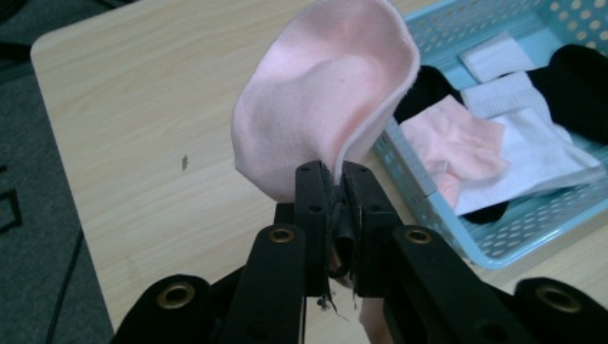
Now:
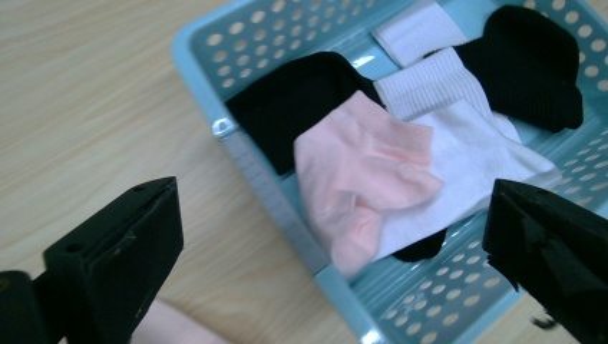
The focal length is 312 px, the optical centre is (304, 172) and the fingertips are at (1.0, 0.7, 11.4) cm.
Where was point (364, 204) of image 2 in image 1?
[450, 171]
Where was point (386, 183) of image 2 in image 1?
[465, 161]
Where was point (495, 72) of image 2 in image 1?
[558, 92]
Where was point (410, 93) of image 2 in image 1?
[488, 101]
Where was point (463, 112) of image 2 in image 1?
[530, 117]
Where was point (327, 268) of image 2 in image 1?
[437, 193]
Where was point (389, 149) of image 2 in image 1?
[469, 138]
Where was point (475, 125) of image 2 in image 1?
[538, 127]
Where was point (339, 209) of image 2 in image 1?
[435, 169]
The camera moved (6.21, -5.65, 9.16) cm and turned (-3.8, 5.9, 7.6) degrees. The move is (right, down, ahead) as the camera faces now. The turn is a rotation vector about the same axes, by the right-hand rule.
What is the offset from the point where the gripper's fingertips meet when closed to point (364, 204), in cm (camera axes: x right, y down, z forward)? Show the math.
Match in image 1: (450, 171)
Lens distortion: small
With the camera's turn undone = (450, 171) rotated by (3.8, -5.9, -7.6) degrees = (410, 134)
Shift in y = 134 - 204 = -70 px
Pixels from centre = 134 - 172 = -38 px
Depth = (focal length * move down - pixels from centre * move ahead) / shift = (312 * (-5.65) - (-38) * 9.16) / (-70) = (-1762.8 - (-348.08)) / (-70) = -1414.72 / (-70) = 20.2 cm
Right of the camera = (x - centre x) * depth / focal length = (364 - 304) * 20.2 / 312 = 3.9 cm
Down from the camera = (y - centre y) * depth / focal length = (204 - 172) * 20.2 / 312 = 2.1 cm
From the fingertips = (right, down, depth) - fingertips = (3.9, 2.1, 20.2) - (1.0, 0.7, 11.4) = (2.9, 1.4, 8.8) cm
Between the fingers? no
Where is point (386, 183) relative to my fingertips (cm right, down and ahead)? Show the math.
Match in image 1: (465, 161)
Lens distortion: small
With the camera's turn undone = (465, 161) rotated by (3.8, -5.9, -7.6) degrees = (423, 123)
Shift in y = 123 - 183 = -60 px
Pixels from centre = 123 - 172 = -49 px
Depth = (focal length * move down - pixels from centre * move ahead) / shift = (312 * (-5.65) - (-49) * 9.16) / (-60) = (-1762.8 - (-448.84)) / (-60) = -1313.96 / (-60) = 21.9 cm
Right of the camera = (x - centre x) * depth / focal length = (386 - 304) * 21.9 / 312 = 5.8 cm
Down from the camera = (y - centre y) * depth / focal length = (183 - 172) * 21.9 / 312 = 0.8 cm
From the fingertips = (right, down, depth) - fingertips = (5.8, 0.8, 21.9) - (1.0, 0.7, 11.4) = (4.8, 0.1, 10.5) cm
Between the fingers? no
